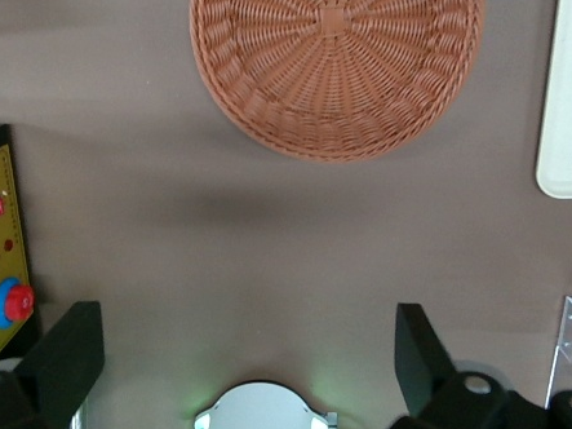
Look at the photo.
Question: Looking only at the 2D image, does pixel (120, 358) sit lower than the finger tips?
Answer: Yes

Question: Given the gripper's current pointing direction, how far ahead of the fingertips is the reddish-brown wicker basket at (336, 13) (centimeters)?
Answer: 39.9 centimeters

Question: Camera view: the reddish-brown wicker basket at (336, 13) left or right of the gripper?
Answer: Right

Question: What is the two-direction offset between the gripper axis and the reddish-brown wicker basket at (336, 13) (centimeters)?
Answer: Right: 6.4 centimeters; up: 13.4 centimeters

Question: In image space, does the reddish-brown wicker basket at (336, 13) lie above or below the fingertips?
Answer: Above

